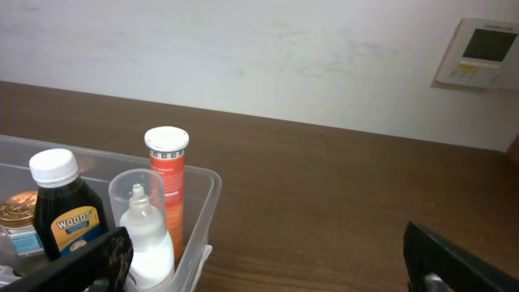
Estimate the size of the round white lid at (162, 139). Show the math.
Actual size ≈ 3.4 cm
Edge pixels: (144, 139), (188, 139)
Size in pixels = 188 − 144 = 44 px
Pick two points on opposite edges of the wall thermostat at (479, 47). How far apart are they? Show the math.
Actual size ≈ 12.7 cm
Edge pixels: (475, 86), (483, 20)
Size in pixels = √((483 − 475)² + (86 − 20)²) = 66 px
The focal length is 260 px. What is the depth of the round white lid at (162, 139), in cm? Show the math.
Depth = focal length × actual size ÷ size in pixels = 260 × 3.4 ÷ 44 = 20.1 cm
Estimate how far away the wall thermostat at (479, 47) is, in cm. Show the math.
Depth = focal length × actual size ÷ size in pixels = 260 × 12.7 ÷ 66 = 50.0 cm
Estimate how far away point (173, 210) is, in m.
0.239
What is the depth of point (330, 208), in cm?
37.7
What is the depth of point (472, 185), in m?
0.475
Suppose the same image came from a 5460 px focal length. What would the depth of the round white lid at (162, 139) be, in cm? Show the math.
Depth = focal length × actual size ÷ size in pixels = 5460 × 3.4 ÷ 44 = 421.9 cm
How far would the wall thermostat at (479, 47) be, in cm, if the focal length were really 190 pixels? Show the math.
Depth = focal length × actual size ÷ size in pixels = 190 × 12.7 ÷ 66 = 36.6 cm
